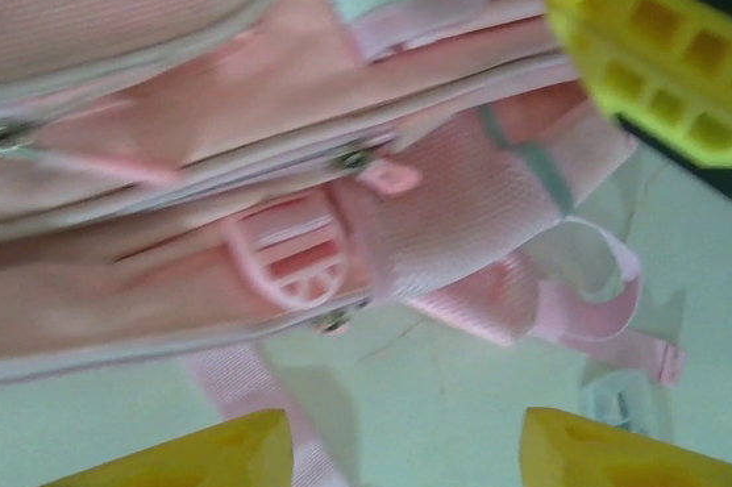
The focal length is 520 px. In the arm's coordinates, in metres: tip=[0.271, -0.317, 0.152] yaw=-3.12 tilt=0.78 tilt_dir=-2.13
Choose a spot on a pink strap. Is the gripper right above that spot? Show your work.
Pink strap: at (233, 375)
Spot straight below the gripper: (251, 374)
Gap right in the picture ≈ -0.007 m
Gap up in the picture ≈ 0.000 m
Picture right, in the arm's axes = (cos(yaw), sin(yaw)) = (cos(-3.12), sin(-3.12)) = (-1.000, -0.022)
Picture up, in the arm's axes = (-sin(yaw), cos(yaw)) = (0.022, -1.000)
Move = gap right × picture right + gap up × picture up = -0.007 × (-1.000, -0.022) + 0.000 × (0.022, -1.000) = (0.007, 0.000) m
New position = tip + move = (0.271, -0.317) + (0.007, 0.000) = (0.278, -0.317) m
Distance to move = √(0.007² + 0.000²) = 0.007 m
Lined up (within 0.02 m)? 0.007 < 0.02, so yes
